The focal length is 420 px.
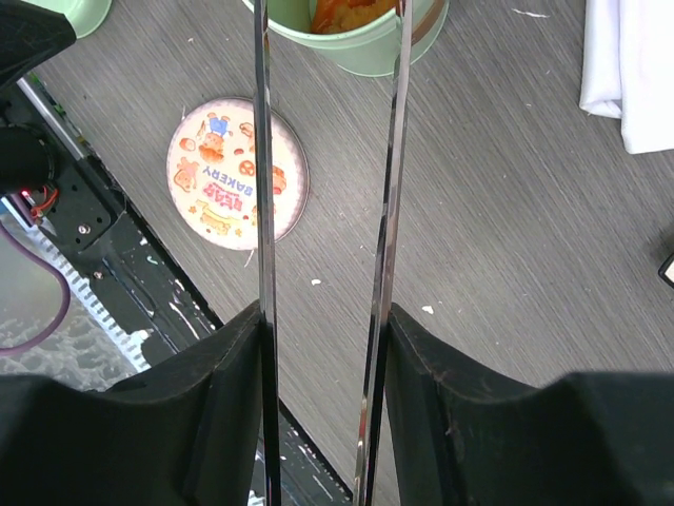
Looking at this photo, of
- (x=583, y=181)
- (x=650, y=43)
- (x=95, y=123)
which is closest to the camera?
(x=650, y=43)

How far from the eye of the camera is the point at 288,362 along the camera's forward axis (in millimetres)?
430

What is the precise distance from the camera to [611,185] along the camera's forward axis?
0.310 meters

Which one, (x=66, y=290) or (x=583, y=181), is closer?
(x=583, y=181)

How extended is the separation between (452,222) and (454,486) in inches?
11.72

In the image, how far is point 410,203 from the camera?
0.350 metres

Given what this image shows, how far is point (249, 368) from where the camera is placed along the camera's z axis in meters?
0.109

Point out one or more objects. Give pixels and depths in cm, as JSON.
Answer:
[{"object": "white cloth", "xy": [631, 75], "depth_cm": 27.3}]

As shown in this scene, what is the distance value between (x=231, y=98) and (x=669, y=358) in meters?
0.425

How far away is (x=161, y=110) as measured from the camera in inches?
14.87

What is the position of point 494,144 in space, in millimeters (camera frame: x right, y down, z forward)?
(127, -88, 321)

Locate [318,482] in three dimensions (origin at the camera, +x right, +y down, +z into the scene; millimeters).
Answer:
(-15, 256, 470)

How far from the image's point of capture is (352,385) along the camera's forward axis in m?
0.420

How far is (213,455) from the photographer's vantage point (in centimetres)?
7.7

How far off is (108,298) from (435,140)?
0.381 m

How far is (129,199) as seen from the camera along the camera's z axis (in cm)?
41.8

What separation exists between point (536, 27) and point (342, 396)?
1.185ft

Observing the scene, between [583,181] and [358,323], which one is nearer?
[583,181]
